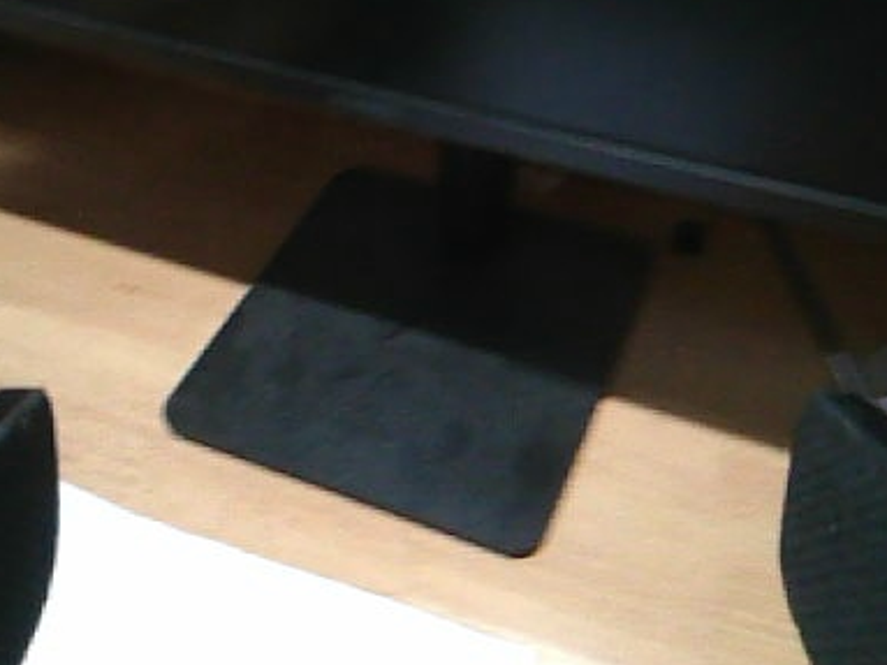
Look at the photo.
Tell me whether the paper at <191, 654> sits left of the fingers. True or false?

True

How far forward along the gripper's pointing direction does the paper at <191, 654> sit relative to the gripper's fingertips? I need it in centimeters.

Around 22.7 centimeters

